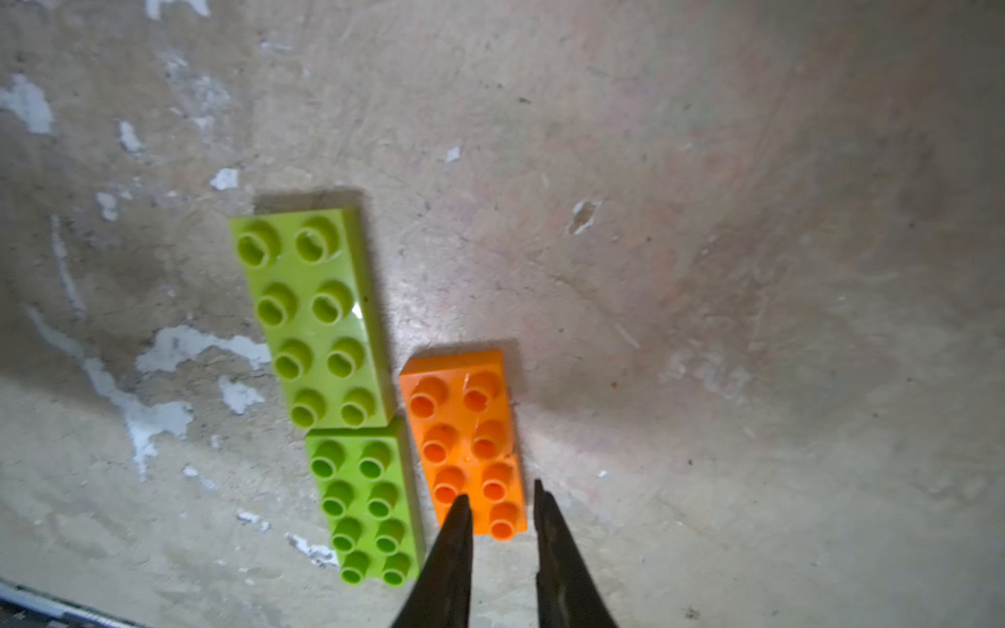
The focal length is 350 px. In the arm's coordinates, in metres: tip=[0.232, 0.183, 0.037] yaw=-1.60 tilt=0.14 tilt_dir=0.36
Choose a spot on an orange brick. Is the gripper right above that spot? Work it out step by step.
Orange brick: pixel (455, 387)
Going straight down, the gripper lands at: (505, 462)
Error right in the image ≈ -0.016 m
Error up in the image ≈ 0.025 m
Image right, in the arm's axes = (cos(yaw), sin(yaw)) = (cos(-1.60), sin(-1.60)) = (-0.029, -1.000)
Image up, in the arm's axes = (-sin(yaw), cos(yaw)) = (1.000, -0.029)
Move = error right × image right + error up × image up = -0.016 × (-0.029, -1.000) + 0.025 × (1.000, -0.029) = (0.025, 0.015) m
Target = tip + move = (0.232, 0.183) + (0.025, 0.015) = (0.257, 0.198) m
Length of the move = √(0.025² + 0.015²) = 0.029 m
Lined up (within 0.02 m)? 0.029 ≥ 0.02, so no
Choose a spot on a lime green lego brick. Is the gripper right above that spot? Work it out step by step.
Lime green lego brick: pixel (301, 258)
Going straight down, the gripper lands at: (505, 462)
Error right in the image ≈ -0.054 m
Error up in the image ≈ 0.061 m
Image right, in the arm's axes = (cos(yaw), sin(yaw)) = (cos(-1.60), sin(-1.60)) = (-0.029, -1.000)
Image up, in the arm's axes = (-sin(yaw), cos(yaw)) = (1.000, -0.029)
Move = error right × image right + error up × image up = -0.054 × (-0.029, -1.000) + 0.061 × (1.000, -0.029) = (0.063, 0.052) m
Target = tip + move = (0.232, 0.183) + (0.063, 0.052) = (0.295, 0.235) m
Length of the move = √(0.063² + 0.052²) = 0.082 m
Lined up (within 0.02 m)? 0.082 ≥ 0.02, so no
